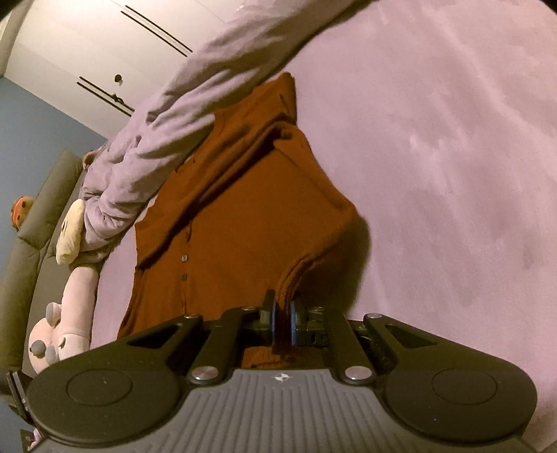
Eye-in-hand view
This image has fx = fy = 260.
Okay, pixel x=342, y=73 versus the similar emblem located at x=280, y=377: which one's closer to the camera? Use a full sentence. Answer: Of pixel x=342, y=73 and the similar emblem located at x=280, y=377, nearest the camera position is the similar emblem located at x=280, y=377.
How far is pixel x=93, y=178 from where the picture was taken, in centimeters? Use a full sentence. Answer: From the lens, pixel x=93, y=178 is about 94.9 centimeters away.
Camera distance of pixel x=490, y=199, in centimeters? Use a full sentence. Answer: Pixel x=490, y=199 is at a depth of 12.3 centimeters.
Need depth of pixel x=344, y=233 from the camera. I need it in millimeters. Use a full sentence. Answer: Seen from the camera, pixel x=344, y=233 lies at a depth of 177 millimeters.
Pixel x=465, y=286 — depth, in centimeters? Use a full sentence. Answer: The camera sees pixel x=465, y=286 at a depth of 12.4 centimeters.
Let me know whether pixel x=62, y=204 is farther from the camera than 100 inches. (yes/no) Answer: no
